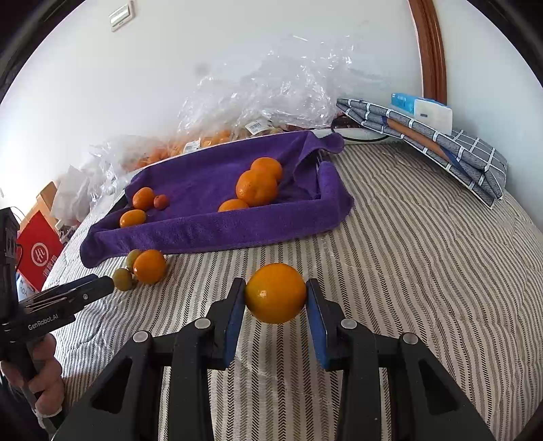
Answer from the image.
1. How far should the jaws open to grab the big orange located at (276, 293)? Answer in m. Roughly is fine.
About 0.03 m.
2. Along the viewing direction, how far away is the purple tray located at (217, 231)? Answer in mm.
185 mm.
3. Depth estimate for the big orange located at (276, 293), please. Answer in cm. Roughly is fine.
10 cm from the camera.
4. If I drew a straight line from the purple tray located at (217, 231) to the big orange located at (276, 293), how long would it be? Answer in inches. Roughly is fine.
It comes to 4 in.
